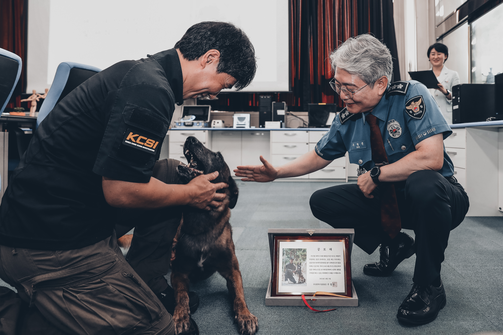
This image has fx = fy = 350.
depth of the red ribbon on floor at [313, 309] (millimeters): 1082
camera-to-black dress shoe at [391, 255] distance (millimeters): 1292
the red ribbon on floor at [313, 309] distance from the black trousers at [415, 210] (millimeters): 425
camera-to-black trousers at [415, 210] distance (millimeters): 1035
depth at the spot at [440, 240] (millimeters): 1009
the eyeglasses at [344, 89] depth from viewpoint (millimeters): 1186
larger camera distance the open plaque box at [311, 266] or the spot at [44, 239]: open plaque box at [311, 266]
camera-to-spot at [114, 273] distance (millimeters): 813
